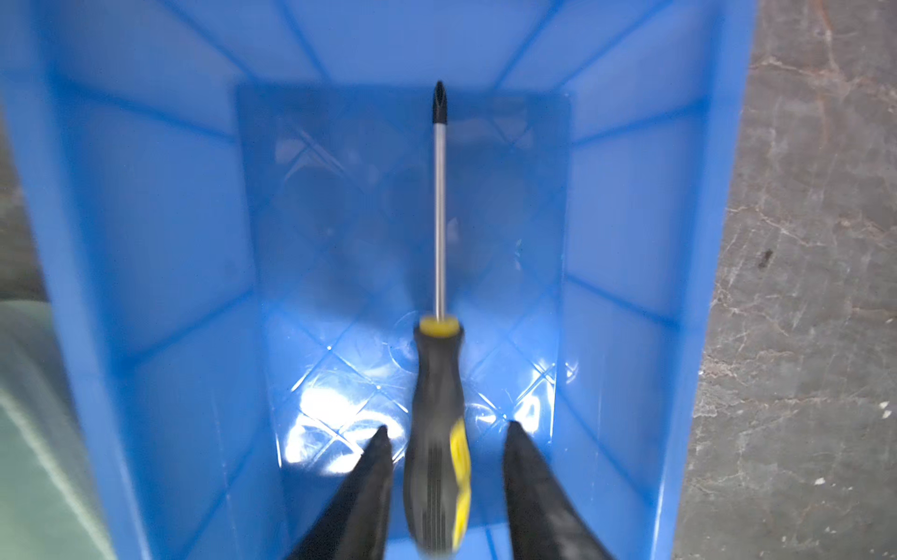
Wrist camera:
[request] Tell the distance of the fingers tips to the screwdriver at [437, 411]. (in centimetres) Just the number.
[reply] 1.3
